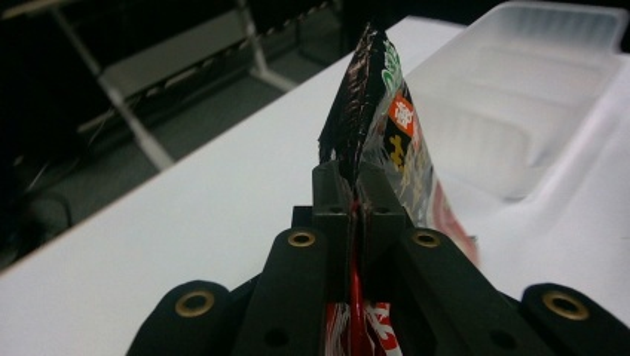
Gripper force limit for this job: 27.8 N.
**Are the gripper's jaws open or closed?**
Closed on the packet

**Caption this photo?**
A black robotic gripper pinches a shiny packet over a white table.

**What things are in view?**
A black gripper, a shiny printed packet, a clear plastic container, a white table and another table in the background.

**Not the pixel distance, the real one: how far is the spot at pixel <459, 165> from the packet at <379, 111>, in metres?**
roughly 0.23 m

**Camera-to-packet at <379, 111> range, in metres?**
Roughly 0.12 m from the viewpoint.

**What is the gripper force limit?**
The gripper force limit is 27.8 N.

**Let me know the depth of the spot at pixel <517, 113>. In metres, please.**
The depth is 0.34 m.

